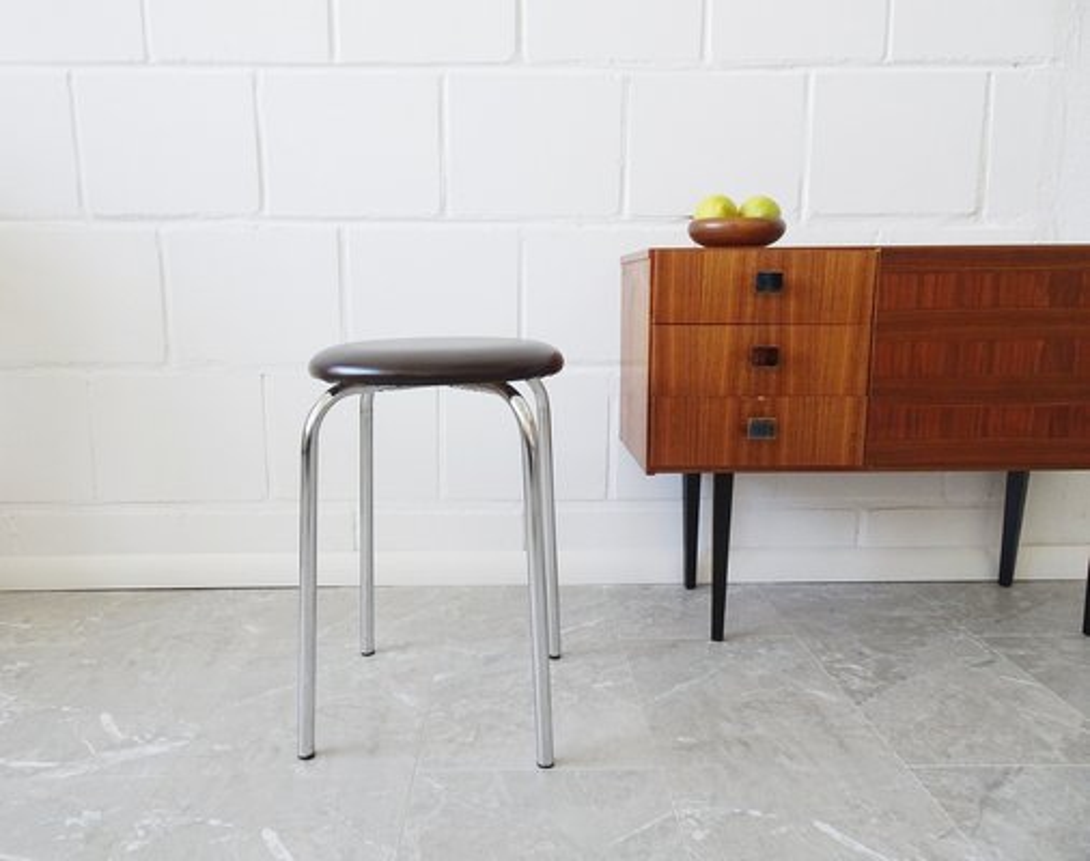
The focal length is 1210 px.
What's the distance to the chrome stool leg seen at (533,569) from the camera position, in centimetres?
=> The chrome stool leg seen at (533,569) sits about 162.2 centimetres away.
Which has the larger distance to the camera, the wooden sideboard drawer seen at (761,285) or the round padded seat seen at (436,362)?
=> It would be the wooden sideboard drawer.
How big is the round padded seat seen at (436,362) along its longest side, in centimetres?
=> That's around 34.0 centimetres.
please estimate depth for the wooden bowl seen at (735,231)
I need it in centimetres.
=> Roughly 197.4 centimetres from the viewpoint.
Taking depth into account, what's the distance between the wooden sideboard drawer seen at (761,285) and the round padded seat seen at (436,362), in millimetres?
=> They're about 613 millimetres apart.
